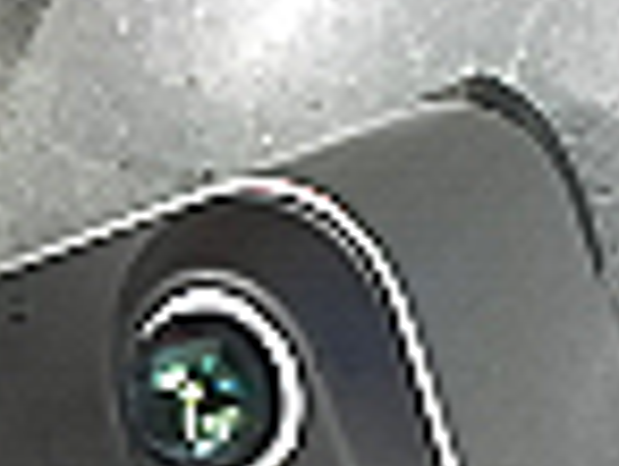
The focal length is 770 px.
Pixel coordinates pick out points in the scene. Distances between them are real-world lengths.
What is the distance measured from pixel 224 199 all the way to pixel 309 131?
29.6cm

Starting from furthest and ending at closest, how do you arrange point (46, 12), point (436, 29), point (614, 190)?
point (46, 12), point (436, 29), point (614, 190)

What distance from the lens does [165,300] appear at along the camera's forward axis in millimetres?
207

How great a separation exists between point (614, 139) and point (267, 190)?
0.889ft

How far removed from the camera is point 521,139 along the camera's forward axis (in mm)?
269

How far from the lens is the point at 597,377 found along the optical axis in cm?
24.4

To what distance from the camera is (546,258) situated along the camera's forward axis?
0.797 feet

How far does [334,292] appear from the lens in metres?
0.189

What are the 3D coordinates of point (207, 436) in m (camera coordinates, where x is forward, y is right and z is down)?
(0.193, -0.025, 0.051)

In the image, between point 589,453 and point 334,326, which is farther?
point 589,453

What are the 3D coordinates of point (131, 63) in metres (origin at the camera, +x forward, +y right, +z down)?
(0.569, -0.130, -0.125)

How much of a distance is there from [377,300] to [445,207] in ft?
0.143

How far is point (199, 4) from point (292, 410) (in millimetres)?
404

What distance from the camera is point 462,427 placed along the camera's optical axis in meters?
0.181

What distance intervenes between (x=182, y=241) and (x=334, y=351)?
0.055 meters

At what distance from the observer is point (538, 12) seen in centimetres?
41.8

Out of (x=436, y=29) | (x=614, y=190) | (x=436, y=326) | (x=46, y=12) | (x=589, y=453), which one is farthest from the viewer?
(x=46, y=12)

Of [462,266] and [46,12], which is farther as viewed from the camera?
[46,12]

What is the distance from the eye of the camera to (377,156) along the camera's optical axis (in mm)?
223

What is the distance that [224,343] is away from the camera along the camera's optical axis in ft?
0.628

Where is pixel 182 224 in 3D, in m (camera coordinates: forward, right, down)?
(0.215, -0.035, -0.002)

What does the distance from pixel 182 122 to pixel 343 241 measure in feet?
1.255

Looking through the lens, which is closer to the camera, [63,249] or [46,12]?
[63,249]
